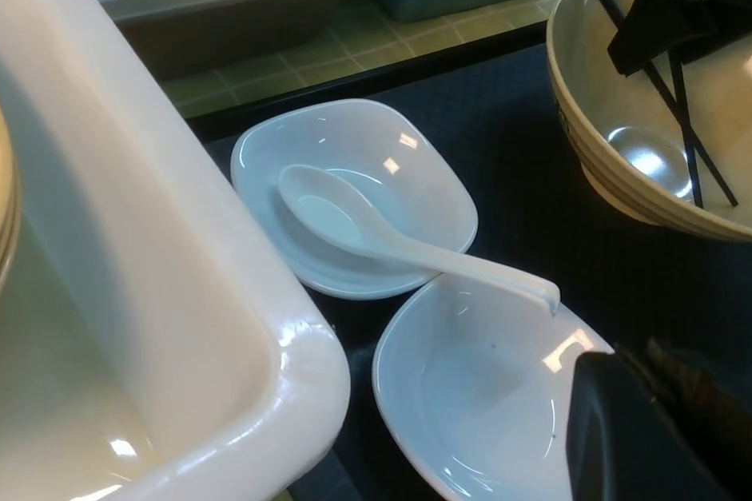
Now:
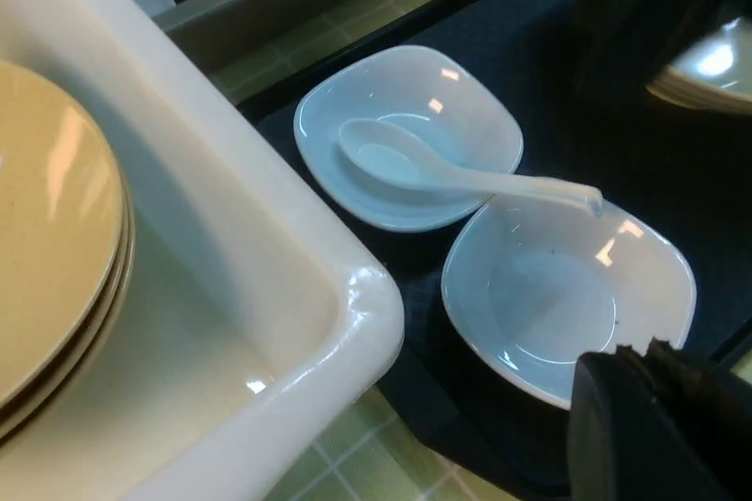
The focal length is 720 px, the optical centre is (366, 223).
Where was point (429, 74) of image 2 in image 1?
[387, 134]
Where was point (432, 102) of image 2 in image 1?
[388, 162]
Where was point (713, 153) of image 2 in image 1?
[661, 269]
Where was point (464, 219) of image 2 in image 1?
[407, 294]
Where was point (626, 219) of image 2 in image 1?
[576, 324]
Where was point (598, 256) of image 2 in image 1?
[547, 359]
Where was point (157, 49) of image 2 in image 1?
[93, 23]
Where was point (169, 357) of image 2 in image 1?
[25, 406]
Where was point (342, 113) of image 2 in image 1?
[286, 157]
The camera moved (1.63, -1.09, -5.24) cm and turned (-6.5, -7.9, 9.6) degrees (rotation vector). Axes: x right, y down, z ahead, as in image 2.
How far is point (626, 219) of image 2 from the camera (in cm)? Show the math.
Match in image 1: (576, 324)
Lens distortion: small
Without the rotation = (576, 324) rotated by (6.5, 7.9, -9.6) degrees = (695, 199)
Disparity in x = 695 − 626 = 69 px
Pixels from centre = 695 − 366 = 329 px
Depth = (focal length × move right − pixels from centre × move ahead) / disparity = (720 × 1.63 − 329 × (-5.24)) / 69 = (1173.6 − (-1723.96)) / 69 = 2897.56 / 69 = 42.0 cm
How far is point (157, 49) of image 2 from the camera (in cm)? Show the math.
Match in image 1: (93, 23)
Lens distortion: small
Without the rotation = (93, 23) rotated by (6.5, 7.9, -9.6) degrees = (159, -16)
Disparity in y = -16 − 49 = -65 px
Pixels from centre = -16 − 223 = -239 px
Depth = (focal length × move down − pixels from centre × move ahead) / disparity = (720 × (-1.09) − (-239) × (-5.24)) / (-65) = (-784.8 − 1252.36) / (-65) = -2037.16 / (-65) = 31.3 cm
